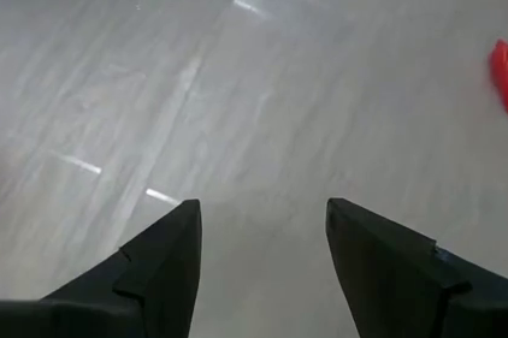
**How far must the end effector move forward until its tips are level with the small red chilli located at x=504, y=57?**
That'd be 16.0 centimeters.

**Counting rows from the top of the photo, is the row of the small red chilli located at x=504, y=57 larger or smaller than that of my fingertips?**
The row number is smaller for the small red chilli located at x=504, y=57.

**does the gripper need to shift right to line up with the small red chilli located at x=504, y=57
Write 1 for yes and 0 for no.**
1

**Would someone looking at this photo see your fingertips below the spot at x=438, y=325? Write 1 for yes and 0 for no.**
0.

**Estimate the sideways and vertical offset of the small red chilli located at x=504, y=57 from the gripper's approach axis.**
It's 17.0 centimeters right and 2.8 centimeters up in the gripper's frame.

